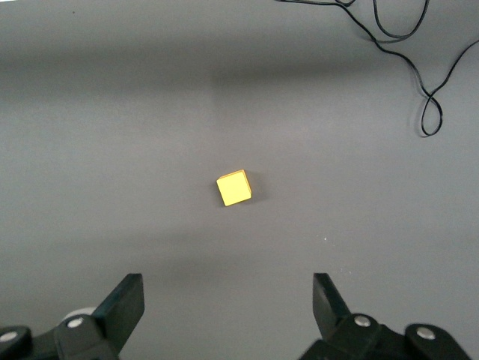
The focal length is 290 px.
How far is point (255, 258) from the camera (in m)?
0.58
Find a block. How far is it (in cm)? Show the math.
Position in the image: (233, 185)
Opposite edges: (229, 174), (239, 201)
Span in pixels = √((239 - 229)² + (201 - 174)²) = 29 px
True span ≈ 5.2 cm
Depth = focal length × true span / span in pixels = 290 × 5.2 / 29 = 52.0 cm
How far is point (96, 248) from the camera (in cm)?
59.3
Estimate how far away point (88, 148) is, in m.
0.57
